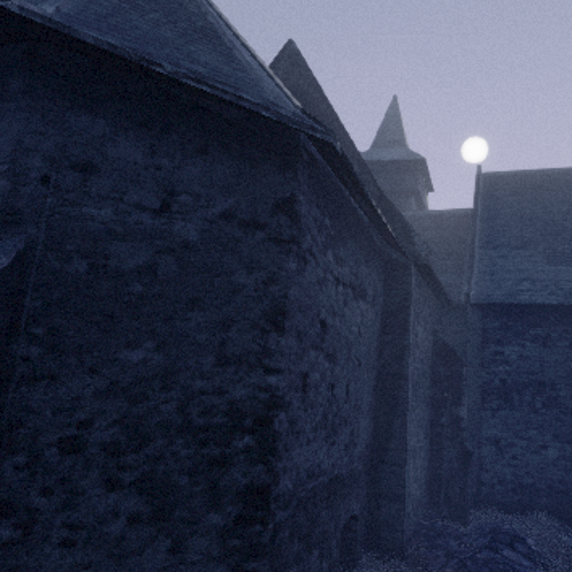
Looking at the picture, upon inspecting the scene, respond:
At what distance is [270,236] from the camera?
6.76m

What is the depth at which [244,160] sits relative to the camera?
673 cm

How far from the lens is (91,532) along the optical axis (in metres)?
5.45

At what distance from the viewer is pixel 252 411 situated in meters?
6.36

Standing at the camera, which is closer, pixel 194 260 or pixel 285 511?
pixel 194 260

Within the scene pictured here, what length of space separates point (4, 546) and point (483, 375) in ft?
49.3

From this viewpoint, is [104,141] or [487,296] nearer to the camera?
[104,141]

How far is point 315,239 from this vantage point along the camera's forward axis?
7.78 metres

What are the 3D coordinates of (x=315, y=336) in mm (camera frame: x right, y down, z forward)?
(471, 758, 7798)

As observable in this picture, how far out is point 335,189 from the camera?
28.4 ft

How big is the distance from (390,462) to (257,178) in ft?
25.3

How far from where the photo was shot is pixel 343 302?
30.0 ft

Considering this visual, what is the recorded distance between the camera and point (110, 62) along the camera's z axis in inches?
231

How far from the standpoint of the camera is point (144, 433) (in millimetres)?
5789

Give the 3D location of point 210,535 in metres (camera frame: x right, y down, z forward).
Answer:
(-0.82, 2.79, 5.97)

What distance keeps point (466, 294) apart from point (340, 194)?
10024mm

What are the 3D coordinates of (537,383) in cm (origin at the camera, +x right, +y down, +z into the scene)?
(818, 316, 1625)

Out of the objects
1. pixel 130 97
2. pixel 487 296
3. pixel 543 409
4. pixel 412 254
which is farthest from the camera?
pixel 487 296

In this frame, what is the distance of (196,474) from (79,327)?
2.07m

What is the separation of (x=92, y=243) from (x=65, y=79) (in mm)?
1849

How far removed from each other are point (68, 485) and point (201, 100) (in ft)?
15.1

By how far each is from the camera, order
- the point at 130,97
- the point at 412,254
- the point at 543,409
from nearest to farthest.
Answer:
1. the point at 130,97
2. the point at 412,254
3. the point at 543,409

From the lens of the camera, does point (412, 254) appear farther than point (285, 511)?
Yes
